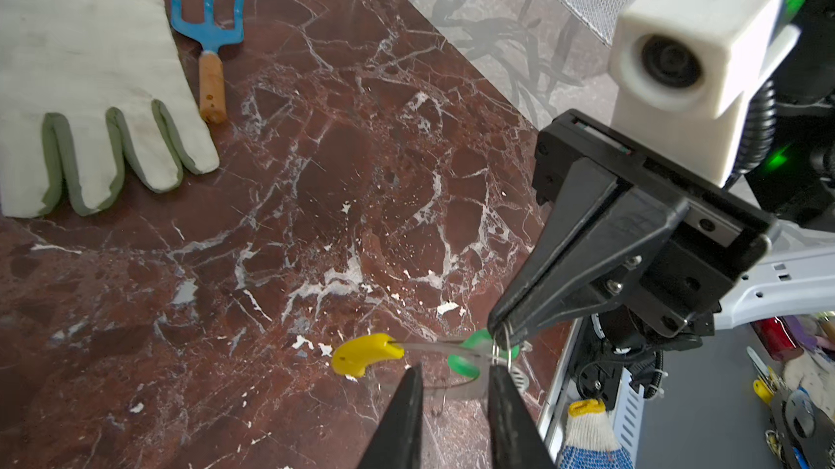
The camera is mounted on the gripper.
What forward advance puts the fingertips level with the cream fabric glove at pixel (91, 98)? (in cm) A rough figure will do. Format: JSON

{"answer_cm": 24}

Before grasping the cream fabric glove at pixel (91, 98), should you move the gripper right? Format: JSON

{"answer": false}

